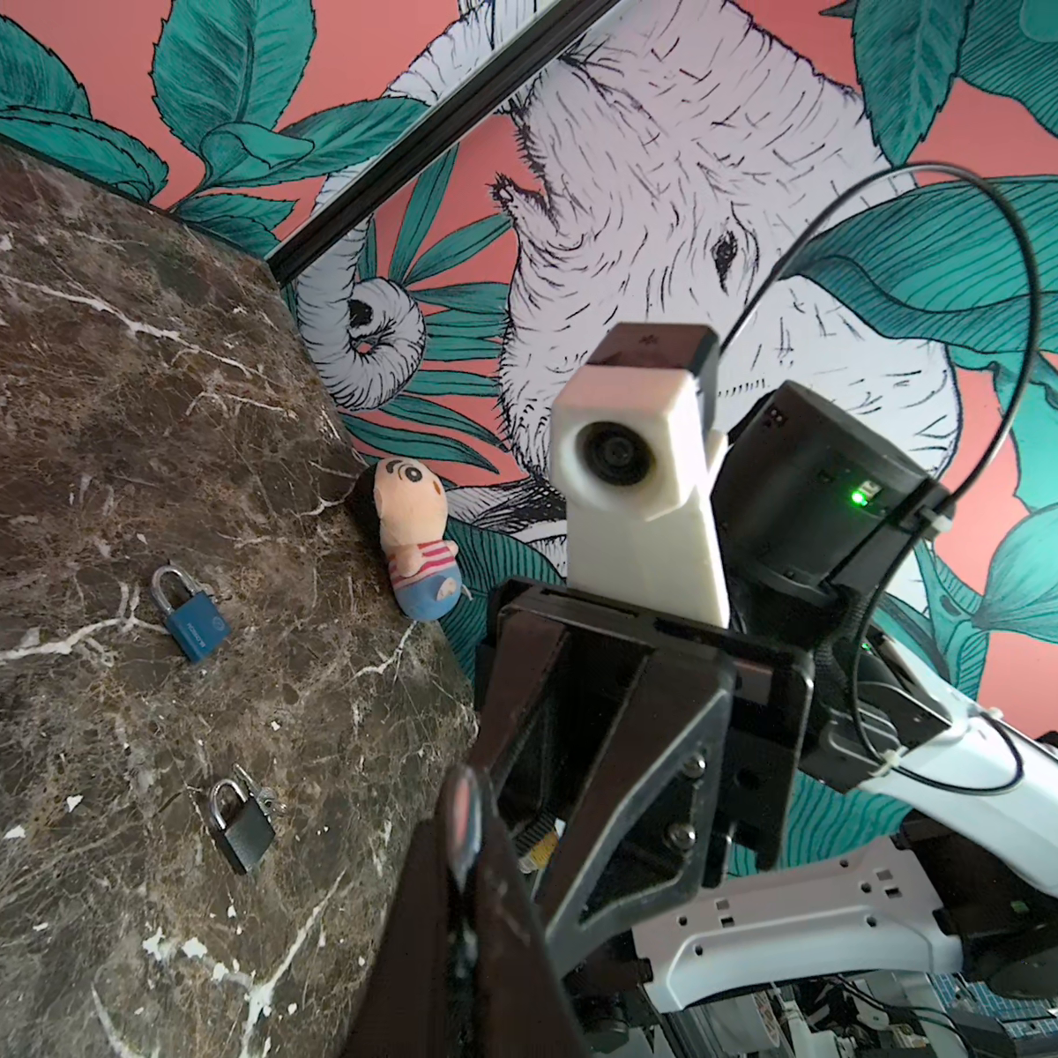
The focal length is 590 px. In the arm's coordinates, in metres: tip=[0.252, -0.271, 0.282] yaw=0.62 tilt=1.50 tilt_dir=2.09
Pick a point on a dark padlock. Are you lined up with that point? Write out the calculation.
Dark padlock: pixel (248, 835)
Spot straight below the gripper: left of the image
Error right in the image: about 0.142 m
Error up in the image: about 0.153 m
Image right, in the arm's axes = (cos(yaw), sin(yaw)) = (cos(0.62), sin(0.62)) = (0.814, 0.581)
Image up, in the arm's axes = (-sin(yaw), cos(yaw)) = (-0.581, 0.814)
Move = error right * image right + error up * image up = 0.142 * (0.814, 0.581) + 0.153 * (-0.581, 0.814) = (0.027, 0.207) m
Target = tip + move = (0.252, -0.271) + (0.027, 0.207) = (0.279, -0.064) m
Length of the move = sqrt(0.027^2 + 0.207^2) = 0.209 m
Lined up (within 0.02 m)? 0.209 >= 0.02, so no
